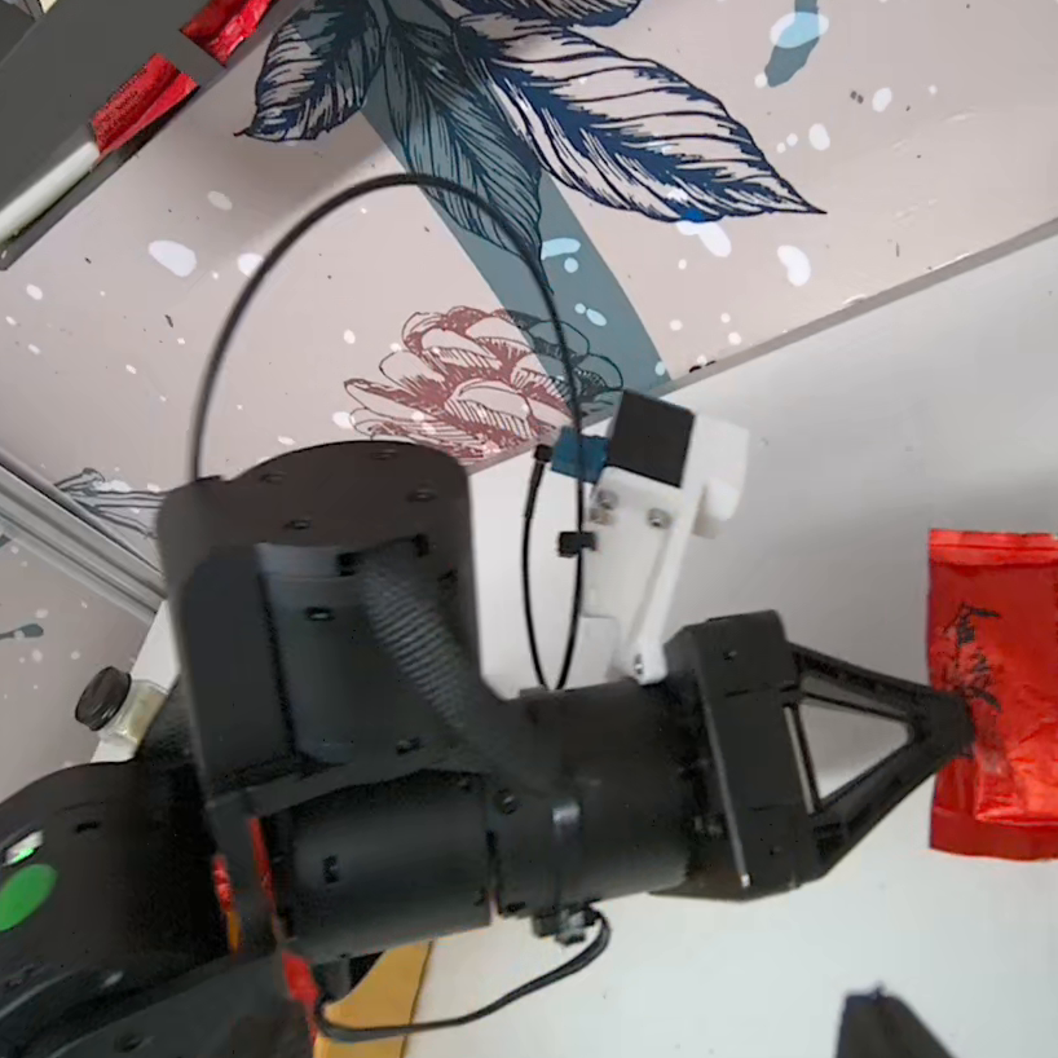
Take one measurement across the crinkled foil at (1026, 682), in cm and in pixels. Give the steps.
True size ~ 9.8 cm
Edges: (1024, 534), (1030, 860)
Apparent size = sqrt((1030 - 1024)**2 + (860 - 534)**2) = 326 px
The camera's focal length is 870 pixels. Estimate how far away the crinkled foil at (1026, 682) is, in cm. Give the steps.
Depth = focal length * true size / apparent size = 870 * 9.8 / 326 = 26.2 cm
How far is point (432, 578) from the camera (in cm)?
18.7
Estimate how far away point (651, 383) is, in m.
0.662
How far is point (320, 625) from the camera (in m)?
0.185
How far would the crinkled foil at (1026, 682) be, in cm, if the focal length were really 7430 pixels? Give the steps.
Depth = focal length * true size / apparent size = 7430 * 9.8 / 326 = 223.4 cm
